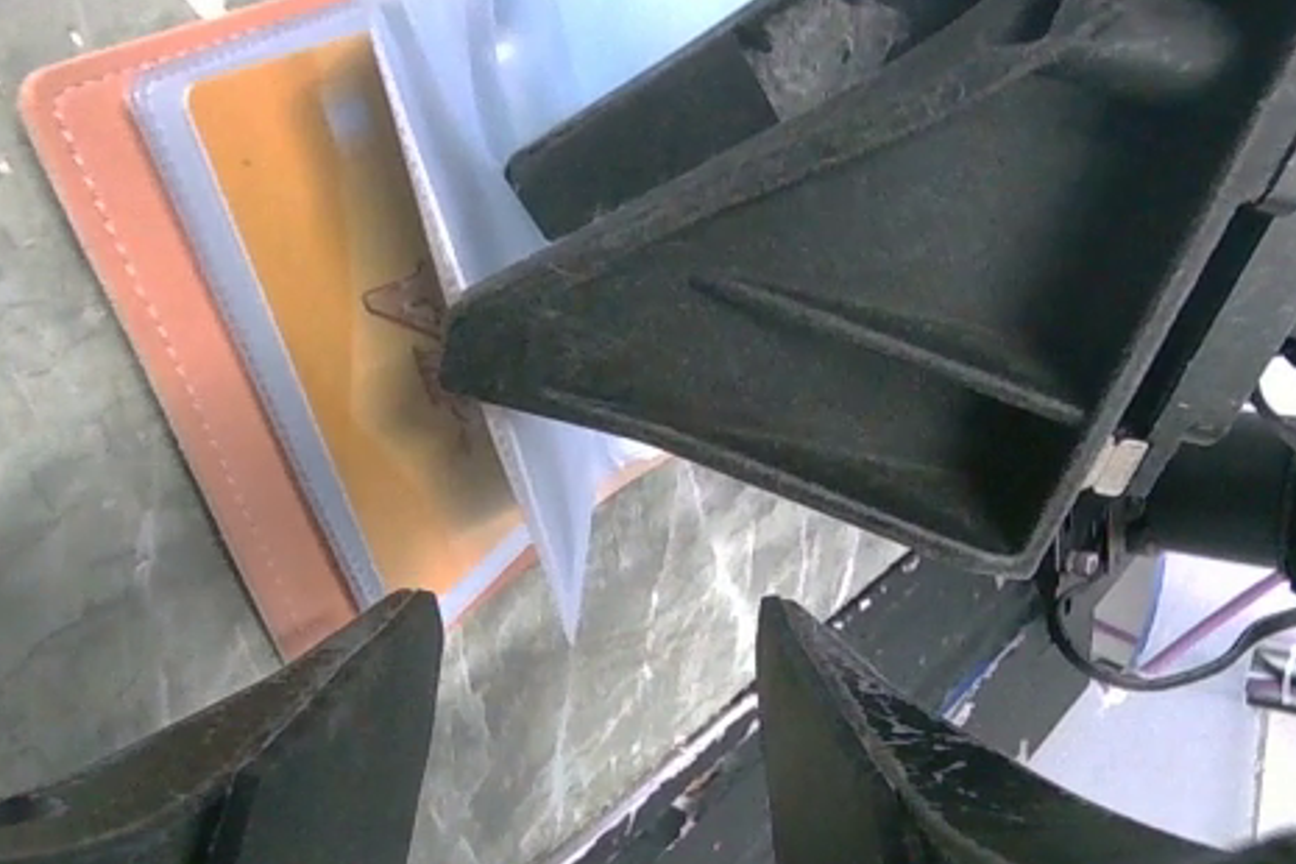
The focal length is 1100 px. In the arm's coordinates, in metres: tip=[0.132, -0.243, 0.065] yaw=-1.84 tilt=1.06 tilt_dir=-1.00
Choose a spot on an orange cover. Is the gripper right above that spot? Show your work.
Orange cover: at (73, 104)
Going straight down, the gripper lands at: (386, 563)
Offset right in the image ≈ -0.046 m
Offset up in the image ≈ 0.070 m
Image right, in the arm's axes = (cos(yaw), sin(yaw)) = (cos(-1.84), sin(-1.84)) = (-0.266, -0.964)
Image up, in the arm's axes = (-sin(yaw), cos(yaw)) = (0.964, -0.266)
Move = offset right × image right + offset up × image up = -0.046 × (-0.266, -0.964) + 0.070 × (0.964, -0.266) = (0.080, 0.026) m
Target = tip + move = (0.132, -0.243) + (0.080, 0.026) = (0.212, -0.217) m
Distance to move = √(0.080² + 0.026²) = 0.084 m
Lined up (within 0.02 m)? 0.084 ≥ 0.02, so no
